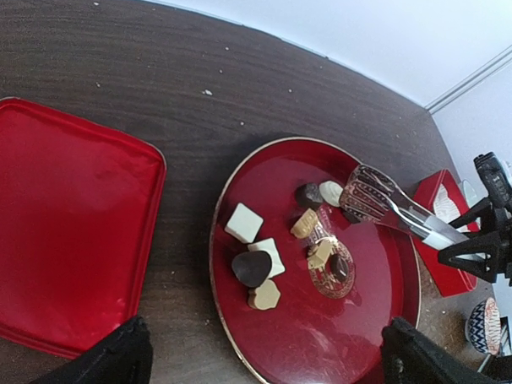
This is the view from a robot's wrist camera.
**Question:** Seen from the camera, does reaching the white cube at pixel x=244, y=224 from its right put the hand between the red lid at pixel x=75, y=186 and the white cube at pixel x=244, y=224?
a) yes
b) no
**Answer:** b

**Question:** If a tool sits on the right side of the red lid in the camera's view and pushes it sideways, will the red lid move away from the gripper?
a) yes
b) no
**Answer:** a

